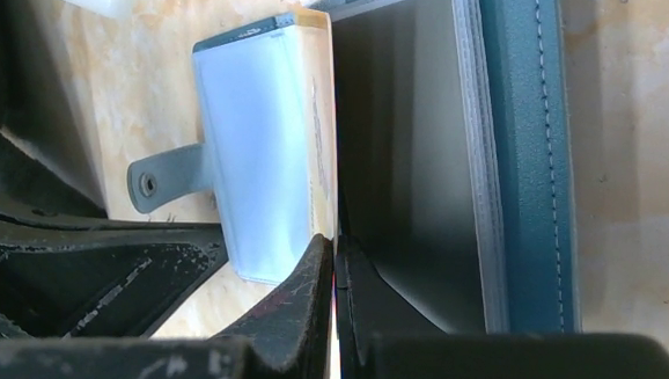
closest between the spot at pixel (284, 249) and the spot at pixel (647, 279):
the spot at pixel (647, 279)
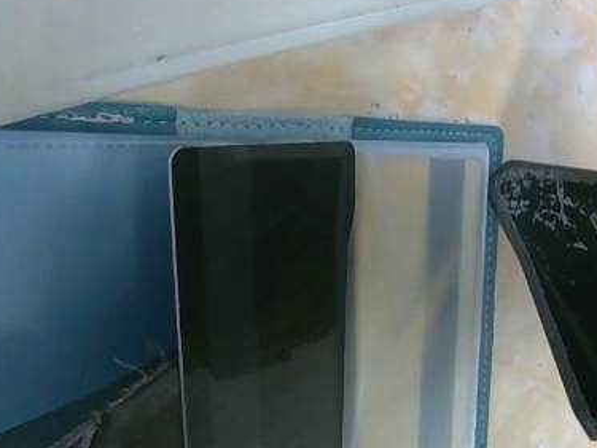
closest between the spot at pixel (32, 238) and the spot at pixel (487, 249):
the spot at pixel (32, 238)
